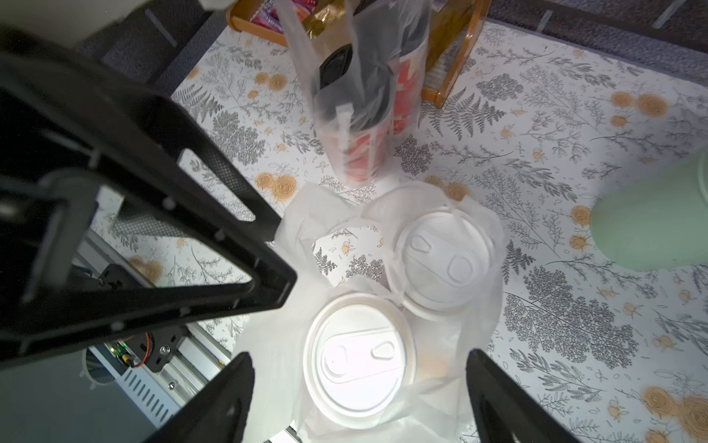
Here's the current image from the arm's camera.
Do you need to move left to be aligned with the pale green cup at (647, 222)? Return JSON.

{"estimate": false}

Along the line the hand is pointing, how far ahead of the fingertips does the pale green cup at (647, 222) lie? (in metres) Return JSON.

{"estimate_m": 0.191}

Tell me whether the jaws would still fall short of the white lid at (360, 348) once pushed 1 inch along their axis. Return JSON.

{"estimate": true}

